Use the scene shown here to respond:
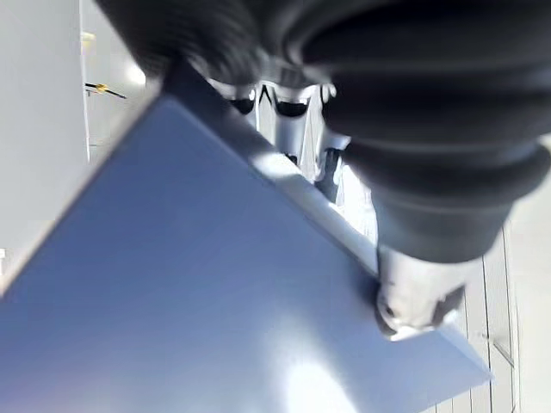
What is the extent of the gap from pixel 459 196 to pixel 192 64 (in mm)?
80

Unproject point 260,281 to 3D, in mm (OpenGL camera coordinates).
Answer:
(-10, -29, -112)

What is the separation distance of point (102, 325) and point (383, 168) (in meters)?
0.106

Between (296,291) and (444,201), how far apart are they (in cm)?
8.3

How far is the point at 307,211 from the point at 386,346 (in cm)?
13.5

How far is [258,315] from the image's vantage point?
0.442 ft

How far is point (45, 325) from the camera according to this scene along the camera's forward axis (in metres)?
0.084

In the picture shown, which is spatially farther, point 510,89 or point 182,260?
point 182,260

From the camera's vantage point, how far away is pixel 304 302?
0.450ft

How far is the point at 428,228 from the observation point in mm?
72

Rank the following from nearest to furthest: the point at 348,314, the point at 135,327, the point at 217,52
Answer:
the point at 217,52
the point at 135,327
the point at 348,314

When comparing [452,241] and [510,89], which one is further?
[452,241]

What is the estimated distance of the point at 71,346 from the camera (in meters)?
0.094

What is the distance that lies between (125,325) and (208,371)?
7.4cm

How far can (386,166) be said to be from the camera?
6.8 centimetres

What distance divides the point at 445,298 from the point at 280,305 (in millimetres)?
76

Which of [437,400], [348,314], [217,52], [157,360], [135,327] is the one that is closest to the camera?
[217,52]

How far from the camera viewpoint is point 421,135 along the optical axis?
0.188 feet

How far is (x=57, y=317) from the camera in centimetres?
8.3

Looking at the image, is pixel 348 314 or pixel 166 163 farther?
pixel 348 314

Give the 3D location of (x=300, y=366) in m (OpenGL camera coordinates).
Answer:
(0.012, -0.098, -0.166)

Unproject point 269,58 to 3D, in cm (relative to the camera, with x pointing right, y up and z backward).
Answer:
(-0.3, 4.0, -6.8)

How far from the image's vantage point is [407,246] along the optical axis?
0.078 m
